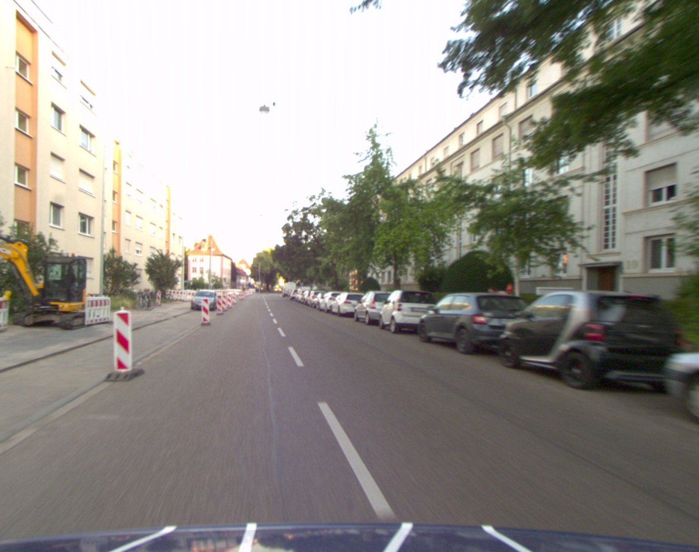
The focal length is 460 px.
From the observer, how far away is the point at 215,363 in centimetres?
992

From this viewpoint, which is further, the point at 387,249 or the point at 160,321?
the point at 387,249

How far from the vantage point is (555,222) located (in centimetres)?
1845

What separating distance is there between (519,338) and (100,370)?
8.17 meters

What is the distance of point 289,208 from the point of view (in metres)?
57.8

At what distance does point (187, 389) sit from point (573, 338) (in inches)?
244

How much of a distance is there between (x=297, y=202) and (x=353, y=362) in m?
49.1

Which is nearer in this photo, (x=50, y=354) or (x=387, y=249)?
(x=50, y=354)

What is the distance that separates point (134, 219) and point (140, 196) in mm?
3464

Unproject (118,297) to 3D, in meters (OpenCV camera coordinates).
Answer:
(-15.71, 1.41, 28.41)

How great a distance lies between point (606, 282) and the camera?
27799 mm

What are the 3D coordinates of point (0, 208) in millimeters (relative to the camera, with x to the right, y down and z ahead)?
(-15733, -3124, 18002)

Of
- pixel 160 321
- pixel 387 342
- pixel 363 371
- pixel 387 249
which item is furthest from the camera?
pixel 387 249

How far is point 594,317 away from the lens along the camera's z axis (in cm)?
789

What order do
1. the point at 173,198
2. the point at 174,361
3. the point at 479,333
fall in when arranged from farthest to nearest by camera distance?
the point at 173,198, the point at 479,333, the point at 174,361

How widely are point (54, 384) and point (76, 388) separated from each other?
61 cm

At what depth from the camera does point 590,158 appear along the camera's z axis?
93.6 feet

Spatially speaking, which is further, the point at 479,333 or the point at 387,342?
the point at 387,342

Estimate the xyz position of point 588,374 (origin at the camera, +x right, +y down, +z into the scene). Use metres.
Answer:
(3.38, 1.48, 7.68)

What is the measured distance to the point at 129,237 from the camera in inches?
1641

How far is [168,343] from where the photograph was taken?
13204 millimetres

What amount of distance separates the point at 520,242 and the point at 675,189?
33.8ft

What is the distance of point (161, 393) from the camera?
22.7 ft
